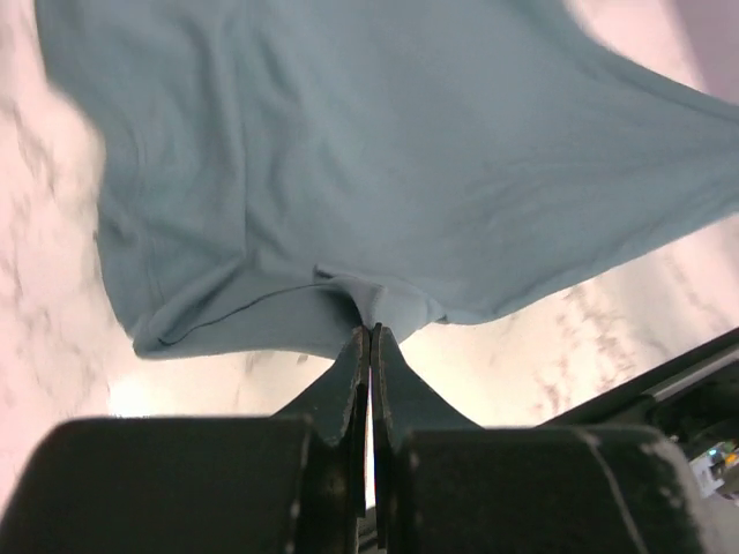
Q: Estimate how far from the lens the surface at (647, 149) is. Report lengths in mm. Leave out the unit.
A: 596
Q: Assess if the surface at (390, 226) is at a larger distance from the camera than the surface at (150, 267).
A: yes
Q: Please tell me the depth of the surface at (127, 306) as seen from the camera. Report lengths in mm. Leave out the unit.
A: 352
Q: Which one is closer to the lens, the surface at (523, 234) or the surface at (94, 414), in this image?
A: surface at (94, 414)
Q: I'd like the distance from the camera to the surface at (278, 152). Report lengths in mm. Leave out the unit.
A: 421
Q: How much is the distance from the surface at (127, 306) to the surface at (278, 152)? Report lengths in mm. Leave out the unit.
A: 187
